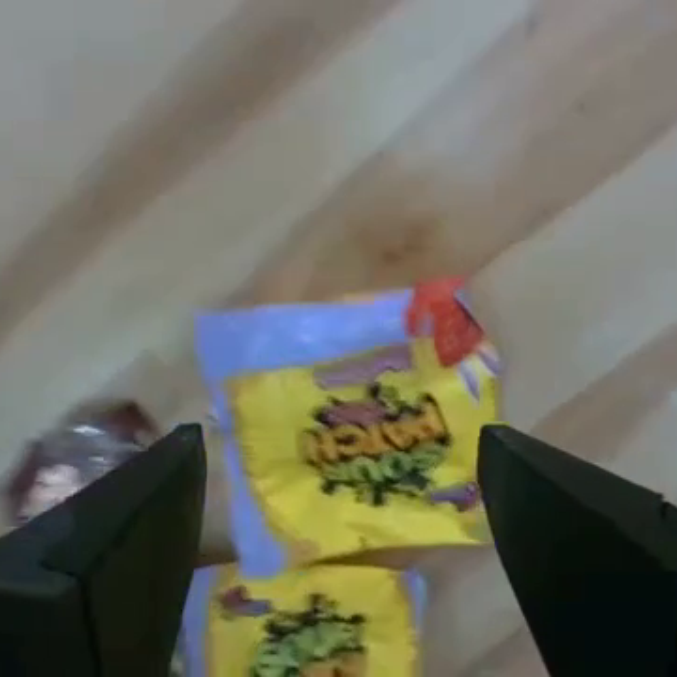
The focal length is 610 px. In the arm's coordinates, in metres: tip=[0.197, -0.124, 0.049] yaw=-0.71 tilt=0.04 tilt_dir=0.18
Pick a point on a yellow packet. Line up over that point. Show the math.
Yellow packet: pixel (362, 442)
Where the gripper would land: (323, 356)
Gap right in the image ≈ 0.010 m
Gap up in the image ≈ -0.024 m
Image right, in the arm's axes = (cos(yaw), sin(yaw)) = (cos(-0.71), sin(-0.71)) = (0.758, -0.652)
Image up, in the arm's axes = (-sin(yaw), cos(yaw)) = (0.652, 0.758)
Move = gap right * image right + gap up * image up = 0.010 * (0.758, -0.652) + (-0.024) * (0.652, 0.758) = (-0.008, -0.025) m
New position = tip + move = (0.197, -0.124) + (-0.008, -0.025) = (0.189, -0.149) m
Distance to move = sqrt((-0.008)^2 + (-0.025)^2) = 0.026 m
Lined up before moving (within 0.02 m)? 0.026 >= 0.02, so no
